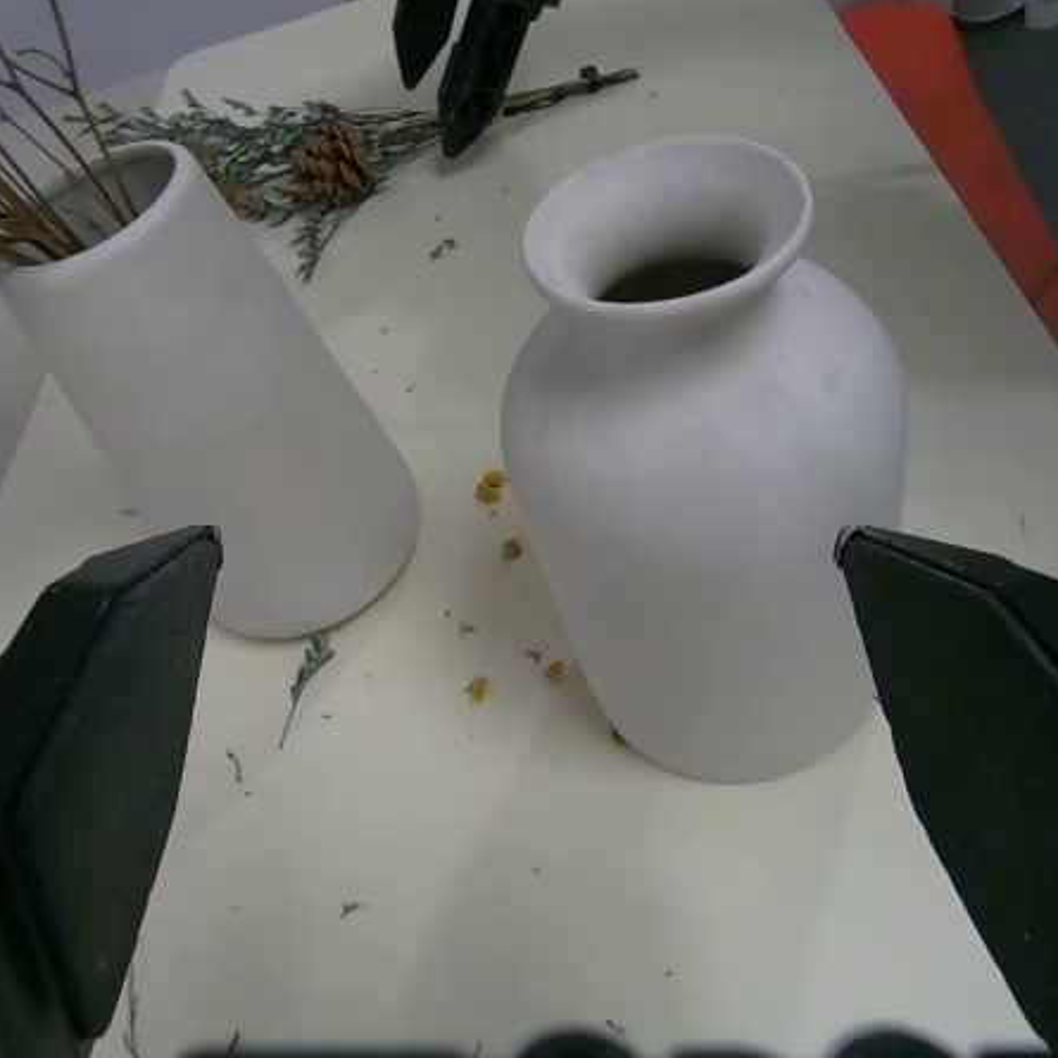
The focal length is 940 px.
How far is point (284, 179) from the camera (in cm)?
45.8
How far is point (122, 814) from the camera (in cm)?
7.4
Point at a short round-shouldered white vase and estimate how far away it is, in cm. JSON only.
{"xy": [709, 450], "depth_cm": 15.1}
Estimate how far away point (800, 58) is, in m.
0.424
